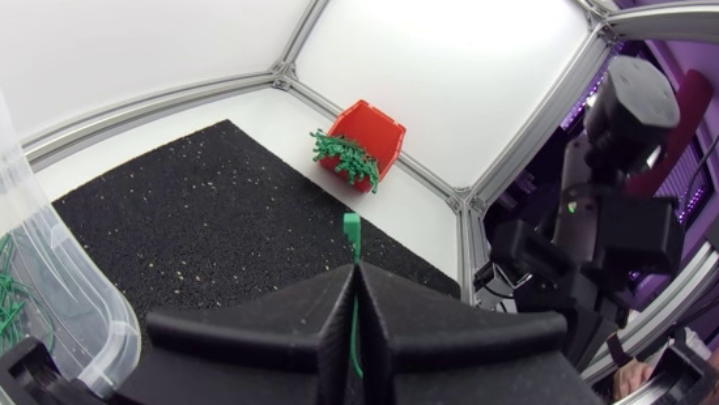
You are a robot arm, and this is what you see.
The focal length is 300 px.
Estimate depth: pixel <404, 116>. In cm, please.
84 cm from the camera.
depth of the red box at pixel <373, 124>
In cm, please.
Looks like 74 cm.
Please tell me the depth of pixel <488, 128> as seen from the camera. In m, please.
About 0.79 m from the camera.
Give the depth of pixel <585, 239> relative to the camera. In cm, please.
Approximately 14 cm.
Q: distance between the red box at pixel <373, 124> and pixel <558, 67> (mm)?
Best guess: 575 mm.
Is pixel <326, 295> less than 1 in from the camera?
no
